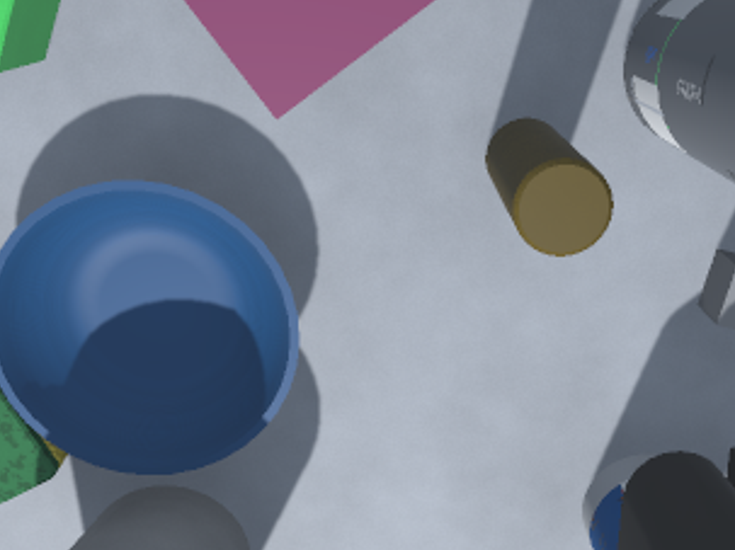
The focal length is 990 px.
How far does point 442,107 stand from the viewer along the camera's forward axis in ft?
1.069

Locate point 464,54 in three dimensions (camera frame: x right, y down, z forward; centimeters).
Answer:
(3.1, -7.1, 32.1)

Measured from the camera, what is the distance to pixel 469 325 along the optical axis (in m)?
0.348

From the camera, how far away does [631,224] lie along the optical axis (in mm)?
336

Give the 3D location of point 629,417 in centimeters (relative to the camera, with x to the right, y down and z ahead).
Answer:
(9.5, 5.2, 35.8)

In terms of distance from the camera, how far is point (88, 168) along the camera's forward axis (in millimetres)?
334

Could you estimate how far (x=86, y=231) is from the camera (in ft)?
1.079

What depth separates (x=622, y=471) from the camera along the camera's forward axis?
0.355m

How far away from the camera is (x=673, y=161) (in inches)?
12.98

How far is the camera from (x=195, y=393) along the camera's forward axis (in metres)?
0.349
